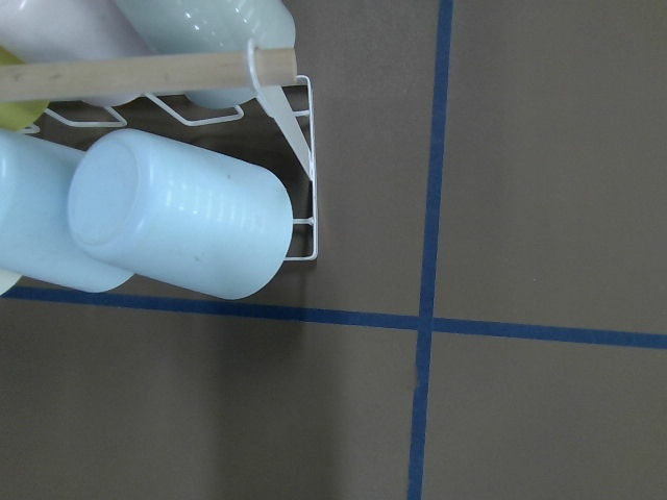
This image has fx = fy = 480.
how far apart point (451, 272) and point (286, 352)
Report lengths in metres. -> Approx. 0.130 metres.
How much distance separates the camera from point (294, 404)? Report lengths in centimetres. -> Approx. 34.0 centimetres.
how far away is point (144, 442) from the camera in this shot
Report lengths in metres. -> Approx. 0.346 metres.
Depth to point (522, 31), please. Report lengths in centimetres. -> Approx. 34.5 centimetres.
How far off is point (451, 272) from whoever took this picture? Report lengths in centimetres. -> Approx. 33.8 centimetres.
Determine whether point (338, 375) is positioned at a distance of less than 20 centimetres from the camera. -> No.
